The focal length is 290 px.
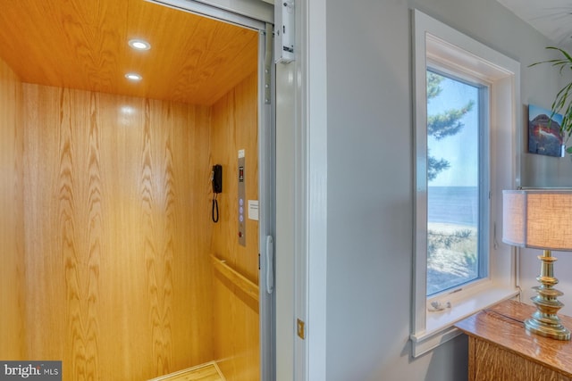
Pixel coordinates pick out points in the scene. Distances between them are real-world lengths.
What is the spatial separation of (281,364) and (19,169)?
6.48 feet

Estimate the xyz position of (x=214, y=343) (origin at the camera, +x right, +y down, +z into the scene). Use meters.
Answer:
(-0.62, 1.32, 2.46)

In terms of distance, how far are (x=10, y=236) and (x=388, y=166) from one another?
2046 mm

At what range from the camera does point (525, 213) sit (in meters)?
1.14

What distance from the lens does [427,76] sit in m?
1.55

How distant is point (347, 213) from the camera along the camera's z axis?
102 cm

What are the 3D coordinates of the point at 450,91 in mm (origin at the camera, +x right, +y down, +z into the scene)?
(966, -581, 1673)

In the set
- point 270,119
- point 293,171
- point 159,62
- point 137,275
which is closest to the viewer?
point 293,171

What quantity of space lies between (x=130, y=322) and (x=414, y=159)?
228 centimetres

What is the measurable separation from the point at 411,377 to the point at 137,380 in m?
2.06

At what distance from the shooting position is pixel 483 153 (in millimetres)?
1846

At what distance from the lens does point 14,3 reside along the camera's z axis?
3.52 feet

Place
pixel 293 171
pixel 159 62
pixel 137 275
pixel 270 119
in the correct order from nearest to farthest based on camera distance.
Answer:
pixel 293 171, pixel 270 119, pixel 159 62, pixel 137 275

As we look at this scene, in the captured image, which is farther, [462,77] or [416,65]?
[462,77]

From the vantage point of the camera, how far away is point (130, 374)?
2172mm

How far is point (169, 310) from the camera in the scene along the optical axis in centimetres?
231

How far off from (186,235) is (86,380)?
120cm

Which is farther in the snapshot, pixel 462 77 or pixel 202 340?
pixel 202 340

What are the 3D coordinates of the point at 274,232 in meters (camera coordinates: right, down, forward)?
(-0.04, 0.17, 1.12)

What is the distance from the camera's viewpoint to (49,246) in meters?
1.94

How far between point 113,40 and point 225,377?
234 cm

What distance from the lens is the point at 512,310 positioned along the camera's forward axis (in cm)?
146

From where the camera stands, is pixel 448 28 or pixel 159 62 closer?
pixel 448 28
